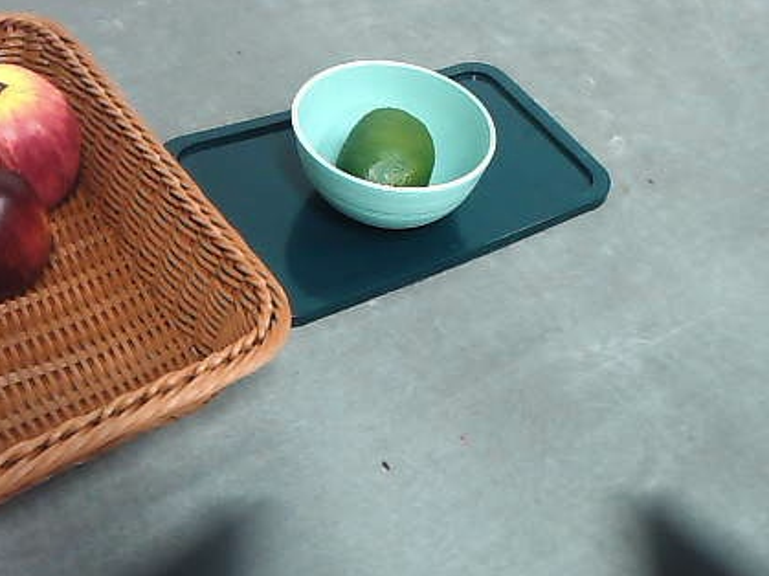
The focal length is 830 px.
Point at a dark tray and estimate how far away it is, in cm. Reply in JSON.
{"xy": [534, 169], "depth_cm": 57.1}
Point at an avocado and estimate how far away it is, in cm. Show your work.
Position in the image: (388, 149)
Opposite edges: (348, 133), (434, 162)
Apparent size = sqrt((434 - 348)^2 + (162 - 133)^2) = 91 px
Real size: about 5.5 cm
Depth = focal length * real size / apparent size = 830 * 5.5 / 91 = 50.2 cm
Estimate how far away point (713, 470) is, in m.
0.44
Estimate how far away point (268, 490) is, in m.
0.39
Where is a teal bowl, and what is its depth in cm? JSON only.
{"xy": [395, 211], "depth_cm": 47.8}
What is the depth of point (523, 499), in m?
0.41
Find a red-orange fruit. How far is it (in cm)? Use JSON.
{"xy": [10, 127], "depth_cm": 41.3}
